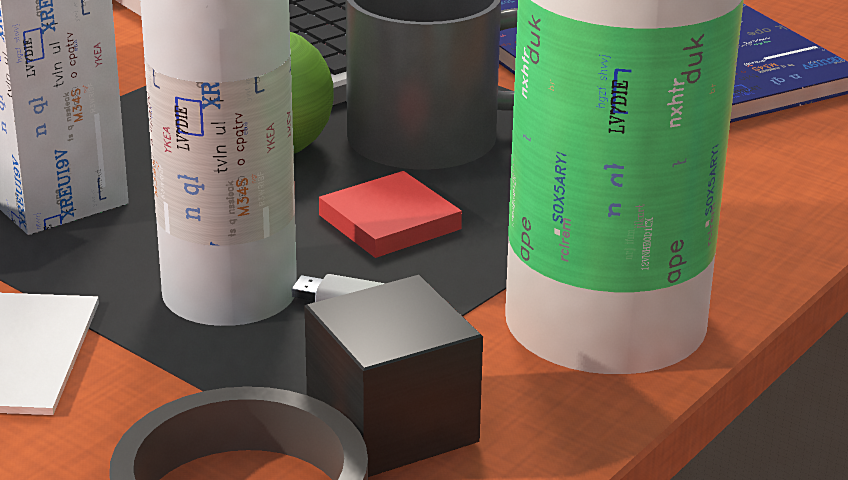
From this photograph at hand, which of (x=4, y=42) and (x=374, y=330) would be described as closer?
(x=374, y=330)

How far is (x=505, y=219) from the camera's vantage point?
2.740 feet

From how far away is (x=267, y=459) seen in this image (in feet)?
2.198

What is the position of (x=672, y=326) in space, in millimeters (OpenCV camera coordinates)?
(103, 36, 719)

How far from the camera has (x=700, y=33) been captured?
65.4 centimetres

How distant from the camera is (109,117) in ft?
2.676

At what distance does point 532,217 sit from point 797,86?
0.294 meters

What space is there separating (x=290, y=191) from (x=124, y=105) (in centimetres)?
22.9

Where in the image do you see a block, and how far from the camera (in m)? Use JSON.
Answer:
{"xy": [397, 370], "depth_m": 0.641}

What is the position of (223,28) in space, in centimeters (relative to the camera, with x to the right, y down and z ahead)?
(-7.9, -8.3, 68.2)

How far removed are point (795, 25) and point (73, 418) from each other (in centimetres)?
54.9

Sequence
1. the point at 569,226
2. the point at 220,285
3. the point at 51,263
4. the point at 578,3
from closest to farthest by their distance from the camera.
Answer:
the point at 578,3
the point at 569,226
the point at 220,285
the point at 51,263

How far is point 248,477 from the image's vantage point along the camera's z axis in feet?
2.165

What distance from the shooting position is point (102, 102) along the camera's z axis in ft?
2.657

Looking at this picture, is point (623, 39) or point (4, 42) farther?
point (4, 42)

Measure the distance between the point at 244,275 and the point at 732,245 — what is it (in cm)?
23.5

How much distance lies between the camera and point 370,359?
2.094 ft

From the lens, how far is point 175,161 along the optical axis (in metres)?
0.716
